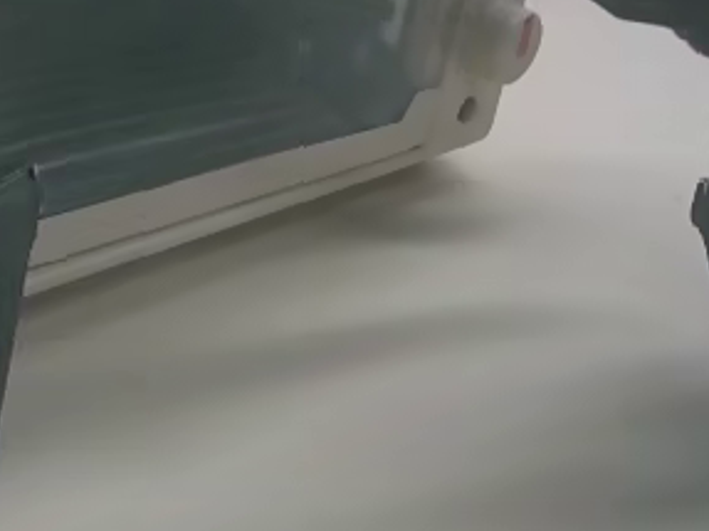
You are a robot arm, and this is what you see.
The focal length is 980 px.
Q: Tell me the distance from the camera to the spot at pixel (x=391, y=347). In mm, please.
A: About 345mm.
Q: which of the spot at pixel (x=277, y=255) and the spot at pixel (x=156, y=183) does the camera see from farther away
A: It's the spot at pixel (x=277, y=255).
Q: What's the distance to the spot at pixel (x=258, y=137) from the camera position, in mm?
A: 350mm or so.
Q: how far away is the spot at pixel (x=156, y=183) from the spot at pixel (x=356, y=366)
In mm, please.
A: Looks like 91mm.
